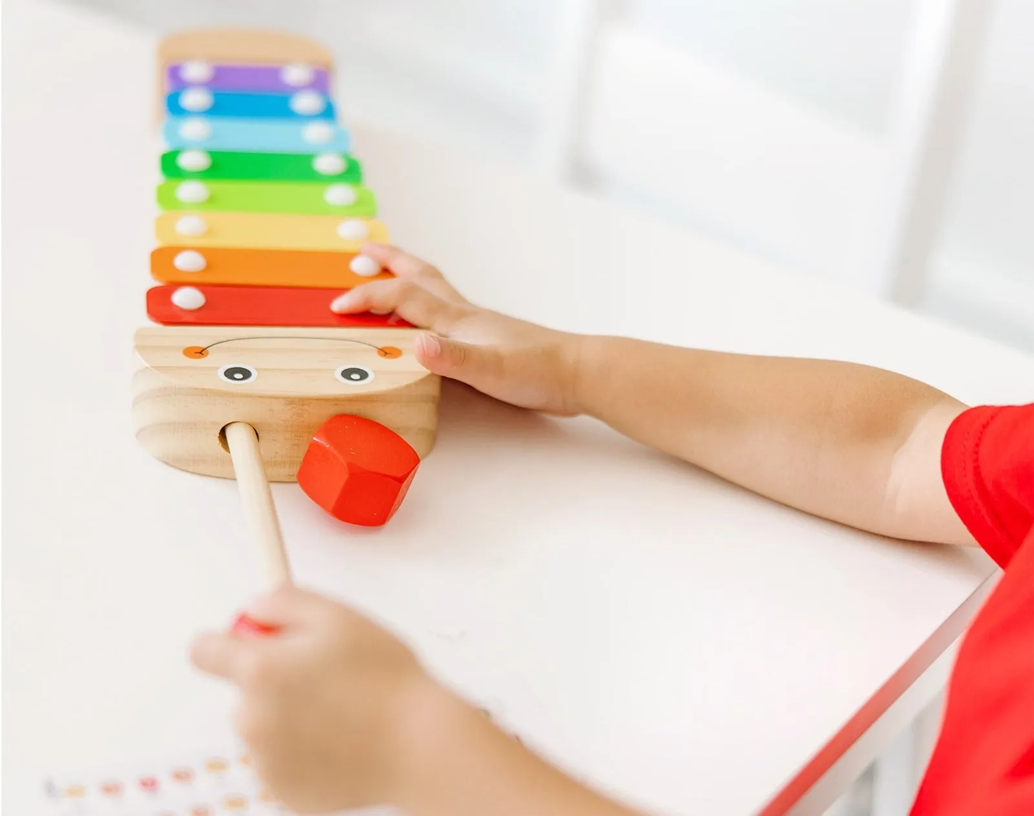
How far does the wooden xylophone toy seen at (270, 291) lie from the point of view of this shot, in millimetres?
883mm.
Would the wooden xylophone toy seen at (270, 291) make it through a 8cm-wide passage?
No.
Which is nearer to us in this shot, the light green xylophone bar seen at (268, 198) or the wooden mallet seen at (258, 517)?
The wooden mallet.
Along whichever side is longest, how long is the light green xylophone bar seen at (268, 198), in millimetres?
108mm.
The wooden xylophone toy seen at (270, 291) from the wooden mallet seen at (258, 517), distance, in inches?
6.2in.
